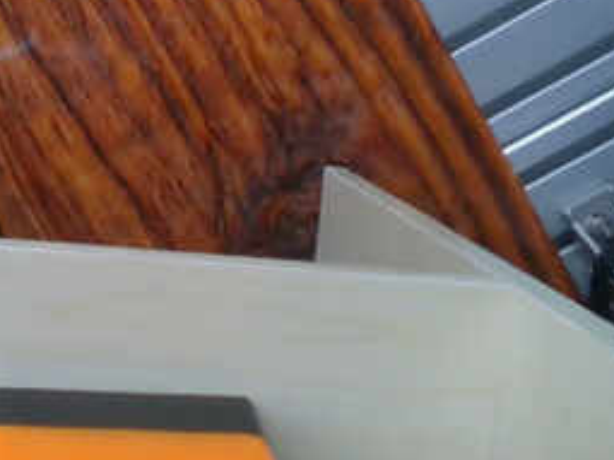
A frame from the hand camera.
whether the side panel at (415, 242) is farther from the viewer than the spot at (126, 30)
(Y/N)
Answer: N
Check whether the distance from the camera to the spot at (343, 270) exceeds 500 millimetres. (Y/N)
Answer: N
Work out whether the spot at (396, 311) or the spot at (403, 95) is the more distant one.
Answer: spot at (403, 95)
which of the spot at (352, 343) and the spot at (386, 184) does the camera see from farther away
Answer: spot at (386, 184)
How far does the spot at (319, 287) lie from the point of view of this shot in millimeters? Digits only.
Answer: 310
Taking depth into account, what's the distance between the side panel at (415, 242) and the spot at (343, 270) in millimeters? Digits only.
Answer: 102
